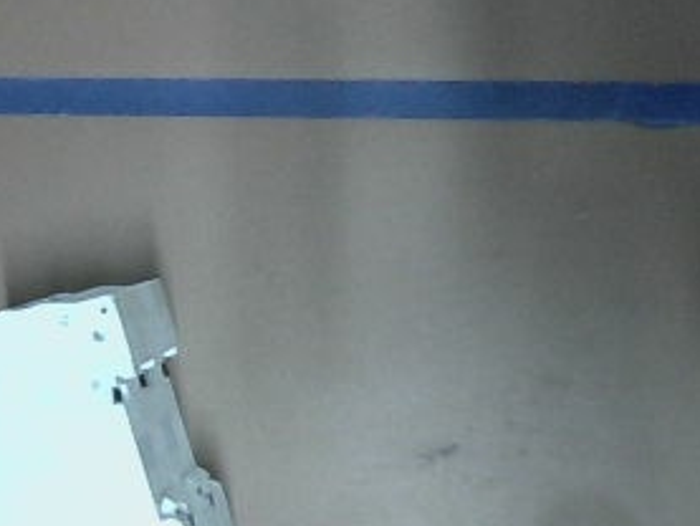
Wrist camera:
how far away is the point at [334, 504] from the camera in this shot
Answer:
0.306 m.
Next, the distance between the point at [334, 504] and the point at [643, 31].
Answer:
0.143 m.
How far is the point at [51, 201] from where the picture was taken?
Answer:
0.311 m.
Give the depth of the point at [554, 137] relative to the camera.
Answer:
0.289 m.
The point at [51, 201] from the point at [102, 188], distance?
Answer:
0.014 m.
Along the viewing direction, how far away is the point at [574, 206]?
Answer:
0.290 m.
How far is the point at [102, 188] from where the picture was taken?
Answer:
0.309 m.
